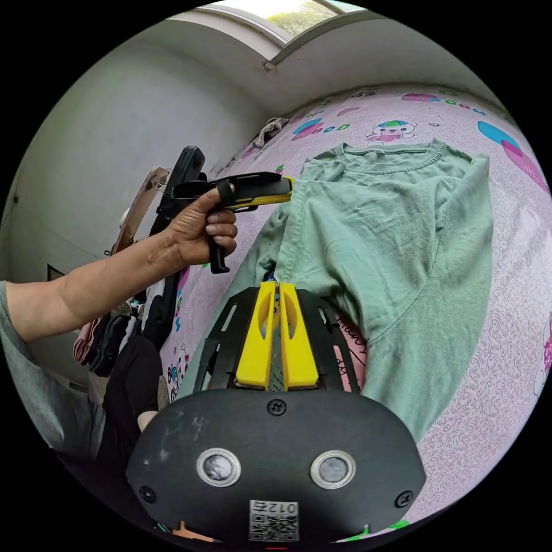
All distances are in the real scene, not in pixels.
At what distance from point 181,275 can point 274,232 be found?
0.789m

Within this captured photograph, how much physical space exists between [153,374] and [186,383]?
0.297 m

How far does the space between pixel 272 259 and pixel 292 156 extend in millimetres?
642

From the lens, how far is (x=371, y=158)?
0.340 meters

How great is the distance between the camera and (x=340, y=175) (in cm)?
38.9

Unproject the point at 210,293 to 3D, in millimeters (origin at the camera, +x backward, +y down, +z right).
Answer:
(-601, 43, -262)

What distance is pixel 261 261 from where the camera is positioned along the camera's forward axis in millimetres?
421

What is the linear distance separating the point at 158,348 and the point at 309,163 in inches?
46.13

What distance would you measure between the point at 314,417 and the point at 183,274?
1074mm

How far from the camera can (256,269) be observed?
0.421 m

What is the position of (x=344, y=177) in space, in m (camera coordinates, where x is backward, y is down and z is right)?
(-0.377, -0.292, 0.187)

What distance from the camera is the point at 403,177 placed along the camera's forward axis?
26.5cm

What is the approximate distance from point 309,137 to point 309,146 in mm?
156

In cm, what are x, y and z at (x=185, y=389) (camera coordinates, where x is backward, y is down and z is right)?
(-42.8, 36.2, -31.2)

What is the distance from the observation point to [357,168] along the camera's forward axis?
1.180 ft

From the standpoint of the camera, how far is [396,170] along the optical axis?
279 millimetres

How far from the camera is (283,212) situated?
47.9 cm

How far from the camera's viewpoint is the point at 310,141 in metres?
0.647
